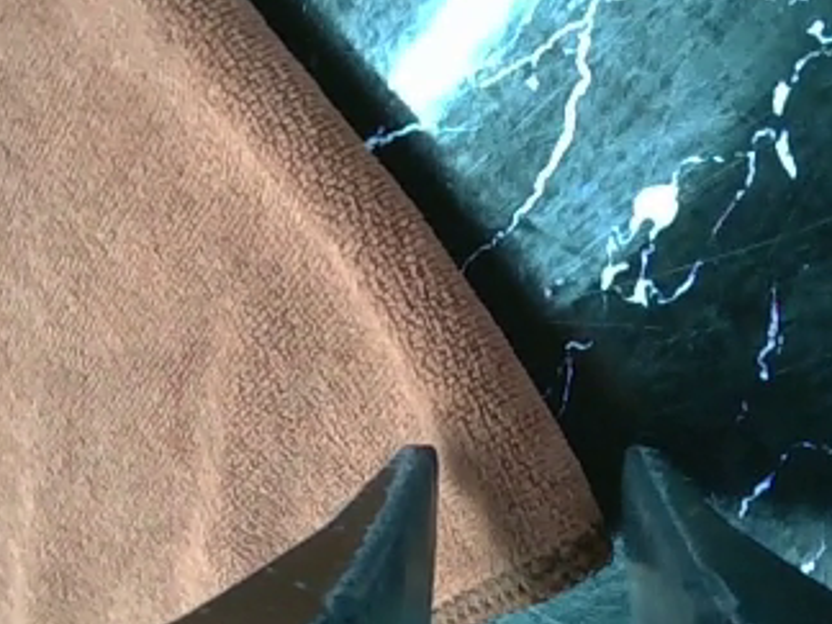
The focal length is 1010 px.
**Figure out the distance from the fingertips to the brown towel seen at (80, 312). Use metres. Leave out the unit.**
0.106

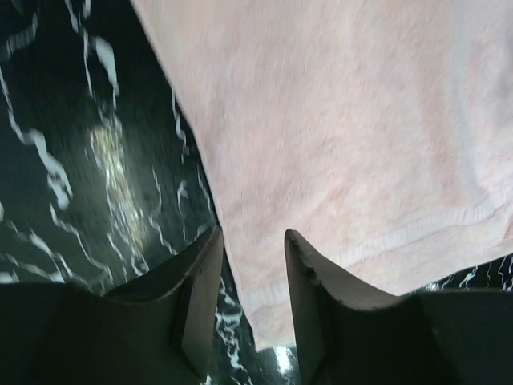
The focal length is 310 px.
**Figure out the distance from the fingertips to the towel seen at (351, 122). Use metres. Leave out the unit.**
0.156

